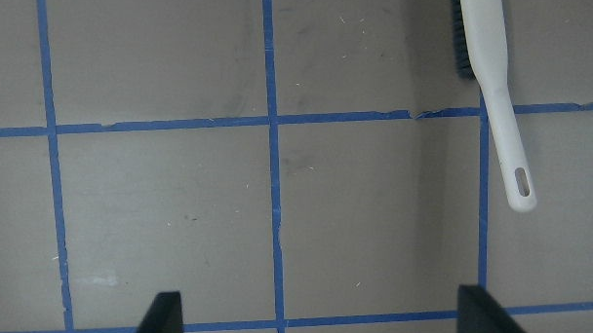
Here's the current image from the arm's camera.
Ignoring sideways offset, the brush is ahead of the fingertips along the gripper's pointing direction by 30cm.
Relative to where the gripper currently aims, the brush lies 19cm to the right and 10cm up.
